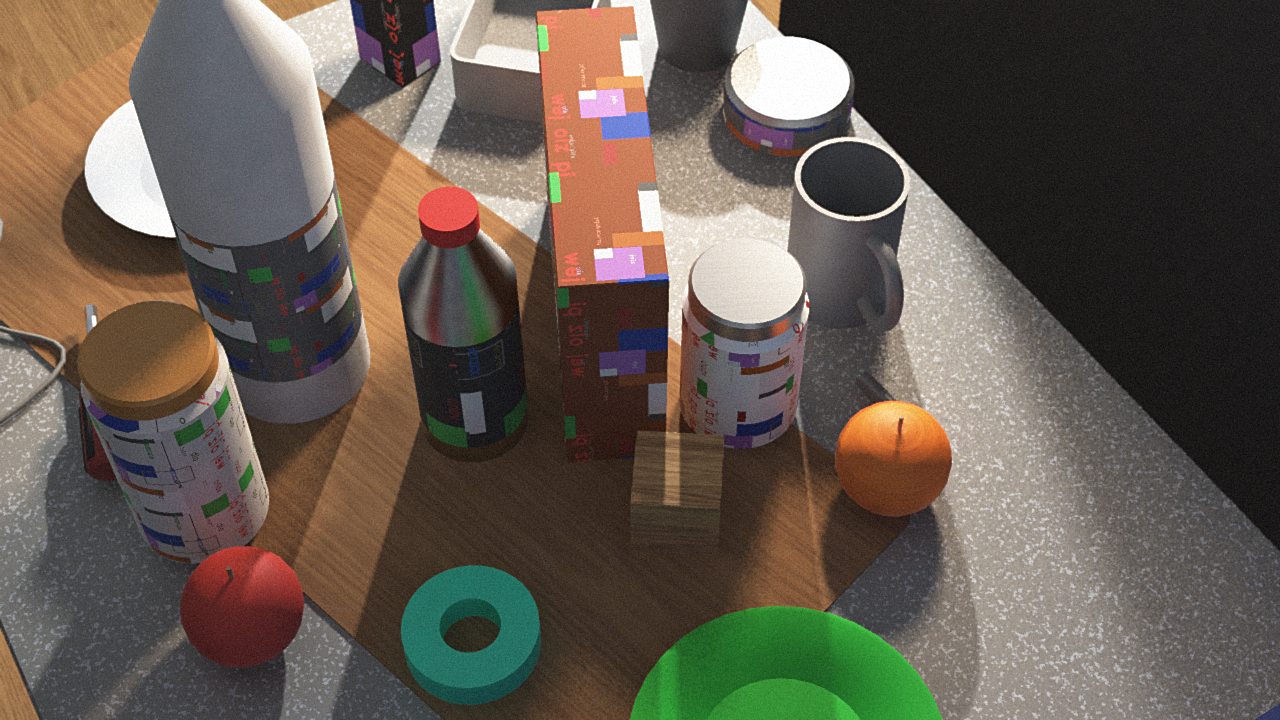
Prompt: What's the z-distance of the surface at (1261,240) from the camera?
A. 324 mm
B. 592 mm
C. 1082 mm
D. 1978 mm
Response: C.

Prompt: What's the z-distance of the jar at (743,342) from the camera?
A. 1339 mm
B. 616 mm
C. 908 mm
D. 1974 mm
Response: C.

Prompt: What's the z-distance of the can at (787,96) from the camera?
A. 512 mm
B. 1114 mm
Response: B.

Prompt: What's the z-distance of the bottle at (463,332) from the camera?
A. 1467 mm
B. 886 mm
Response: B.

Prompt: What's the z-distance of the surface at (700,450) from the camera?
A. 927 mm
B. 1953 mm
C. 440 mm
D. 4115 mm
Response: A.

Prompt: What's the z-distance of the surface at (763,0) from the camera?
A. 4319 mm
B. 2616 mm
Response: B.

